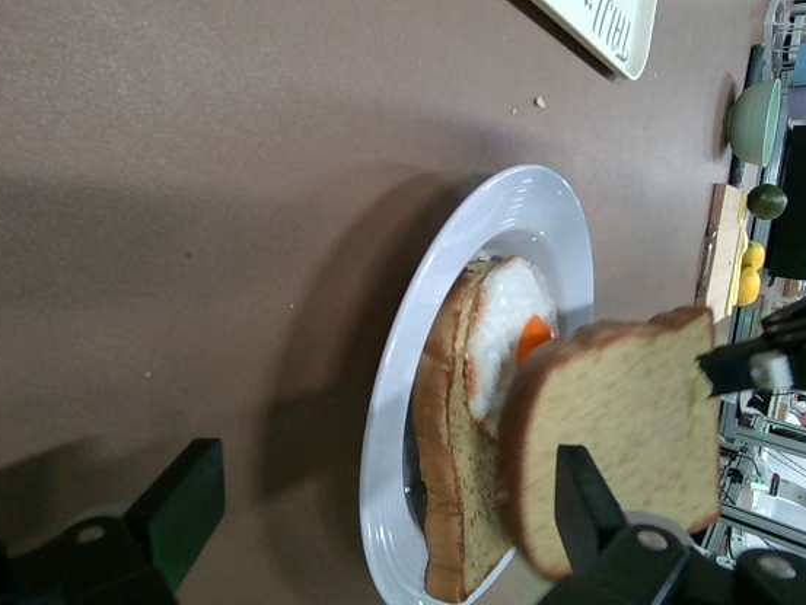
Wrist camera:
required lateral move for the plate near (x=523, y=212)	Right.
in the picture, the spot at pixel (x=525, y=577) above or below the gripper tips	Below.
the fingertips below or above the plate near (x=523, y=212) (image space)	Below.
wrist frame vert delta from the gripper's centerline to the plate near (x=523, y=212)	Up by 7.6cm.
